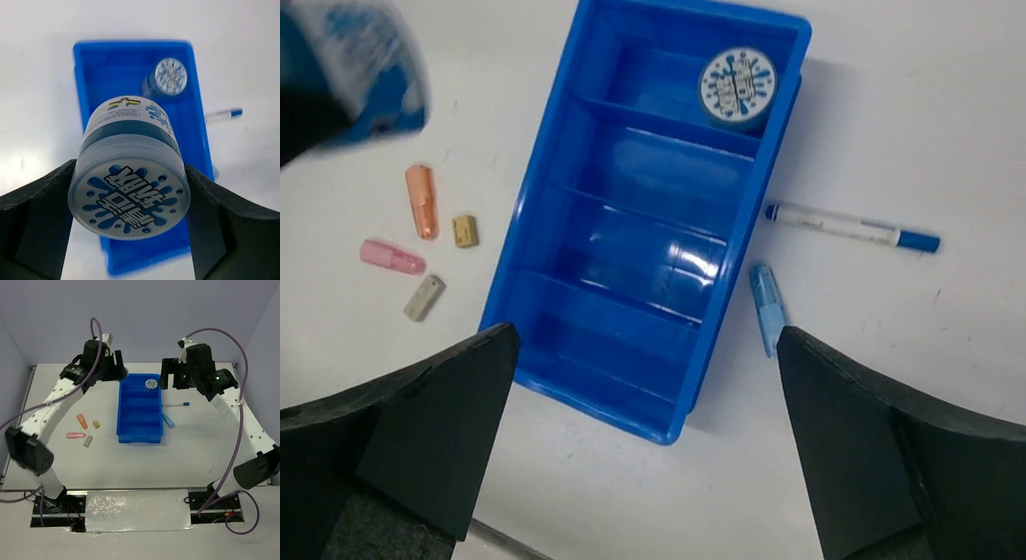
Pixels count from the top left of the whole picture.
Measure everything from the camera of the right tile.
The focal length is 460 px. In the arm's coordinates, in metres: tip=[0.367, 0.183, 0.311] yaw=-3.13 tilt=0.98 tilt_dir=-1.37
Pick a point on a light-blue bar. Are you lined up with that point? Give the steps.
Light-blue bar: at (767, 306)
Going straight down, the gripper lands at: (743, 321)
Gap right in the picture ≈ 0.023 m
Gap up in the picture ≈ 0.014 m
Picture right, in the arm's axes = (cos(yaw), sin(yaw)) = (cos(-3.13), sin(-3.13)) = (-1.000, -0.012)
Picture up, in the arm's axes = (-sin(yaw), cos(yaw)) = (0.012, -1.000)
Move = gap right · picture right + gap up · picture up = 0.023 · (-1.000, -0.012) + 0.014 · (0.012, -1.000) = (-0.023, -0.014) m
New position = tip + move = (0.367, 0.183) + (-0.023, -0.014) = (0.344, 0.169) m
Distance to move = √((-0.023)² + (-0.014)²) = 0.027 m
Lined up (within 0.02 m)? 0.027 ≥ 0.02, so no
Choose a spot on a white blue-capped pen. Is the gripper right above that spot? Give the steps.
White blue-capped pen: at (852, 227)
Going straight down, the gripper lands at: (743, 321)
Gap right in the picture ≈ 0.097 m
Gap up in the picture ≈ 0.084 m
Picture right, in the arm's axes = (cos(yaw), sin(yaw)) = (cos(-3.13), sin(-3.13)) = (-1.000, -0.012)
Picture up, in the arm's axes = (-sin(yaw), cos(yaw)) = (0.012, -1.000)
Move = gap right · picture right + gap up · picture up = 0.097 · (-1.000, -0.012) + 0.084 · (0.012, -1.000) = (-0.096, -0.085) m
New position = tip + move = (0.367, 0.183) + (-0.096, -0.085) = (0.271, 0.098) m
Distance to move = √((-0.096)² + (-0.085)²) = 0.128 m
Lined up (within 0.02 m)? 0.128 ≥ 0.02, so no
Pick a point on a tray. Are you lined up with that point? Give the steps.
Tray: at (630, 233)
Going straight down, the gripper lands at: (743, 321)
Gap right in the picture ≈ -0.109 m
Gap up in the picture ≈ 0.086 m
Picture right, in the arm's axes = (cos(yaw), sin(yaw)) = (cos(-3.13), sin(-3.13)) = (-1.000, -0.012)
Picture up, in the arm's axes = (-sin(yaw), cos(yaw)) = (0.012, -1.000)
Move = gap right · picture right + gap up · picture up = -0.109 · (-1.000, -0.012) + 0.086 · (0.012, -1.000) = (0.110, -0.085) m
New position = tip + move = (0.367, 0.183) + (0.110, -0.085) = (0.477, 0.098) m
Distance to move = √(0.110² + (-0.085)²) = 0.139 m
Lined up (within 0.02 m)? 0.139 ≥ 0.02, so no
